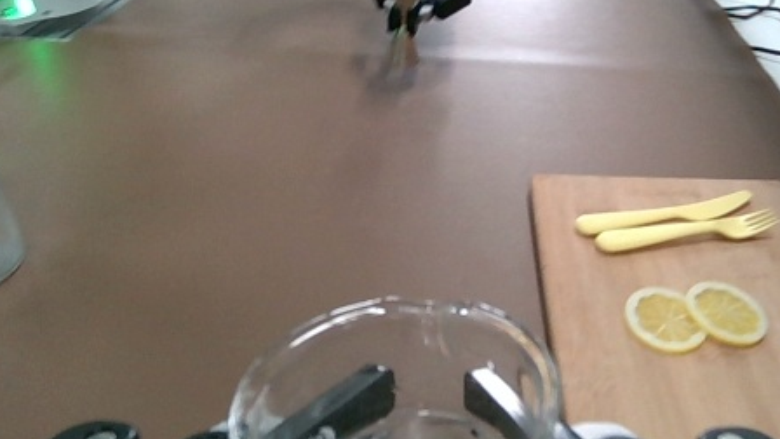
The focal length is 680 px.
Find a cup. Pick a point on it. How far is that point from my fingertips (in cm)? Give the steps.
Where the fingertips would meet: at (437, 387), depth ≈ 16.4 cm
Cup: at (390, 434), depth ≈ 14.7 cm
Ahead = object depth − fingertip depth = 14.7 − 16.4 = -1.7 cm
Right of the fingertips ≈ -0.9 cm
Down from the fingertips ≈ 0.4 cm
Straight-line distance = √(ahead² + right² + down²) = √((-1.7)² + (-0.9)² + 0.4²) = 2.0 cm
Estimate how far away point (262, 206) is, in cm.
60.0
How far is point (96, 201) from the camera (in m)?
0.595
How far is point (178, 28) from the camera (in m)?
0.933
